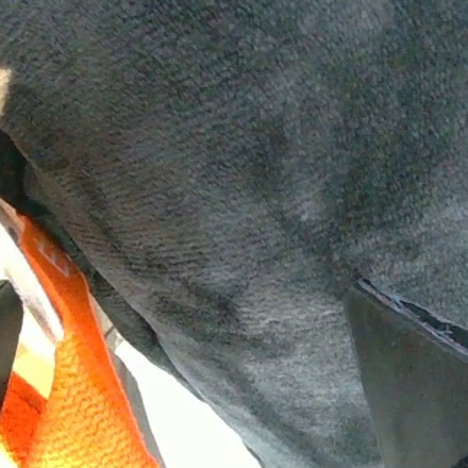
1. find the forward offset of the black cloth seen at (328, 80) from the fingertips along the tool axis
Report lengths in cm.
2.0
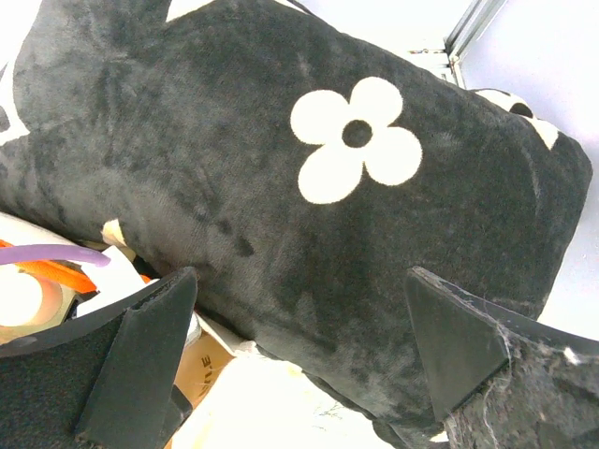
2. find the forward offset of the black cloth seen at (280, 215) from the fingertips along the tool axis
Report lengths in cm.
10.9
